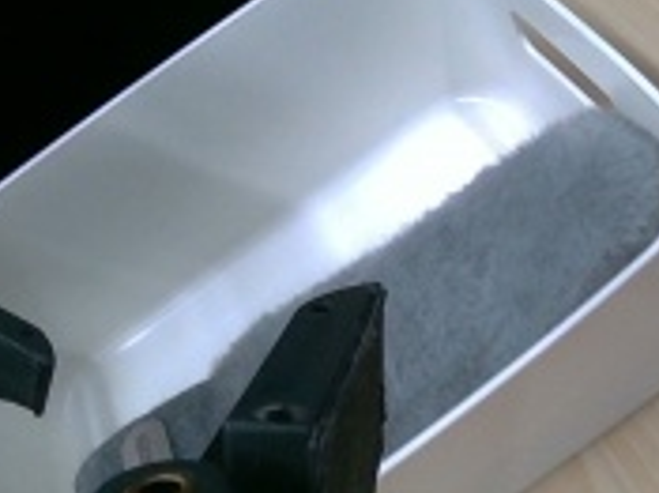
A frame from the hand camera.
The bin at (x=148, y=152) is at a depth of 35.5 cm.
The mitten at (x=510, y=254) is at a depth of 24.5 cm.
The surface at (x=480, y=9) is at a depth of 32.1 cm.
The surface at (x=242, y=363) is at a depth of 28.5 cm.
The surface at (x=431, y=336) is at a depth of 24.5 cm.
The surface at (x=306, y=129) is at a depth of 36.9 cm.
